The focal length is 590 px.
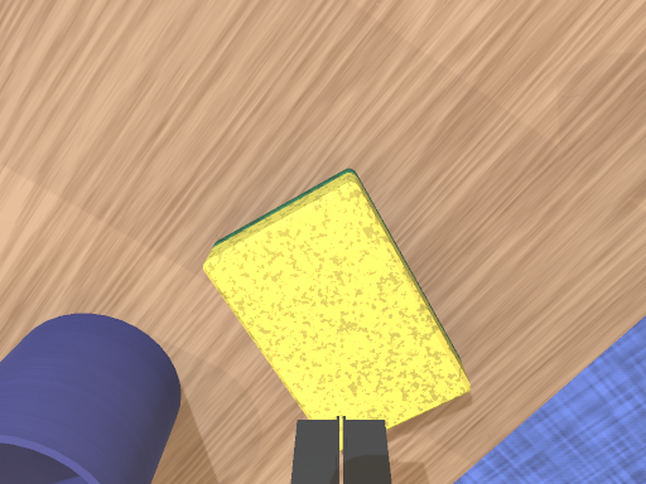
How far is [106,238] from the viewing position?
0.24 meters

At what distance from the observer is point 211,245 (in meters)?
0.24

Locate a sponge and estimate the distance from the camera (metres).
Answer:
(337, 308), 0.221 metres

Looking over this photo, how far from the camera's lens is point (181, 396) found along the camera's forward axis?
0.26 meters

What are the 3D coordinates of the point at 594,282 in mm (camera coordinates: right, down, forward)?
(112, 17, 243)

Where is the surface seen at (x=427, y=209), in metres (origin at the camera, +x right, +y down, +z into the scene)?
(0.041, -0.013, 0.233)

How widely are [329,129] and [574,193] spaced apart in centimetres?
9.8

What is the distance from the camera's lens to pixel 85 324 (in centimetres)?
24.1

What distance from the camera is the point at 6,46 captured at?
214 millimetres

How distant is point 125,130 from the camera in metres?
0.22

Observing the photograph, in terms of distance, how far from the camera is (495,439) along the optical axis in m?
0.27

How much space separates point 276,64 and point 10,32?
3.69 inches

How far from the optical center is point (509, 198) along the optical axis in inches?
9.10

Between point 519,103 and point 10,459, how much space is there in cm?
24.8

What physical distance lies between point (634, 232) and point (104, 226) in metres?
0.21
